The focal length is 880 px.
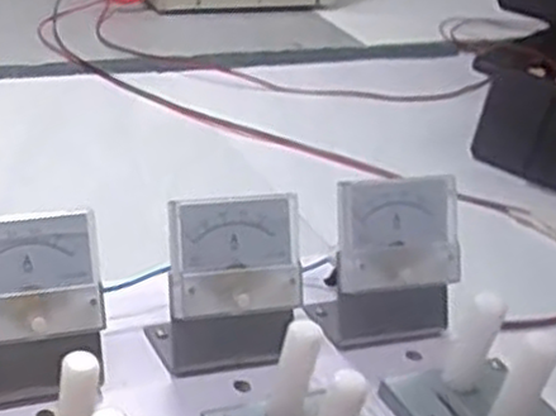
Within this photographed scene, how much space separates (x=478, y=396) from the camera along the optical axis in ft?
1.44

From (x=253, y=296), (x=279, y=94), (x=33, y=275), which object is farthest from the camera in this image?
(x=279, y=94)

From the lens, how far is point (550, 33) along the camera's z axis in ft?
3.42

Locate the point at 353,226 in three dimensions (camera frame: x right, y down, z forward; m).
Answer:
(0.036, 0.010, 0.464)

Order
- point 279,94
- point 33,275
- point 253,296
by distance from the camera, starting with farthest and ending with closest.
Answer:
point 279,94, point 253,296, point 33,275

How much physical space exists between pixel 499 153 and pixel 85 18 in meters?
0.48

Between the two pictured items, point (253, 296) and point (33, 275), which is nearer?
point (33, 275)

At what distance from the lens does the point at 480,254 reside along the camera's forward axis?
31.05 inches

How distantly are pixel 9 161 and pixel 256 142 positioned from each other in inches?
9.23

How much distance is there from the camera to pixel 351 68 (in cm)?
107.2

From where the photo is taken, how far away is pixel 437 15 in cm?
134.4

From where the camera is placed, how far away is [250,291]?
1.412ft

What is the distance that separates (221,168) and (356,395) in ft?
1.52

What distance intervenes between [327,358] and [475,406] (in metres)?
0.08

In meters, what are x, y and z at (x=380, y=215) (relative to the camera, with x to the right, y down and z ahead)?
(0.049, 0.005, 0.474)

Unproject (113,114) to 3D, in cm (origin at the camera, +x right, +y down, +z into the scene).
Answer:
(-15.4, -8.8, 81.9)

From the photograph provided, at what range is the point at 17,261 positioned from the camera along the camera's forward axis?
37.3 cm

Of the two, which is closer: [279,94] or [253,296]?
[253,296]

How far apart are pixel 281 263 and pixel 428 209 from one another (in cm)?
9.1

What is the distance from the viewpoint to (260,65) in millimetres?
1060

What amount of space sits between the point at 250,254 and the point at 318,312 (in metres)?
0.08

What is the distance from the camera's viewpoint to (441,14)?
1340mm
